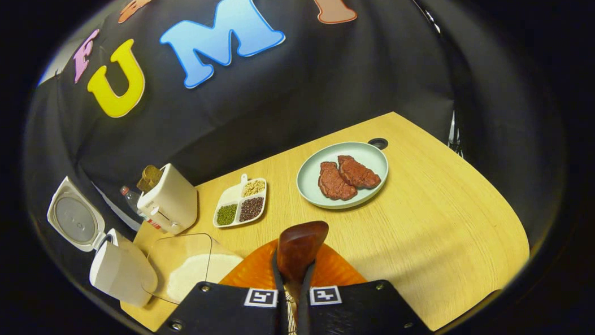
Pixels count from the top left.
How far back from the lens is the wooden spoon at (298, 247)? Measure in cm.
~9.1 centimeters

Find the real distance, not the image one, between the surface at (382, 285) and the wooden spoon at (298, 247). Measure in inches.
~2.0 inches

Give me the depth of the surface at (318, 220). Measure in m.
~0.325 meters

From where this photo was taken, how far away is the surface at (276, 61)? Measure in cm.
~43.8 centimeters

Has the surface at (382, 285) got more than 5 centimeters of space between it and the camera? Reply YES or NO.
YES

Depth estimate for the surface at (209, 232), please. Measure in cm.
~41.2 centimeters

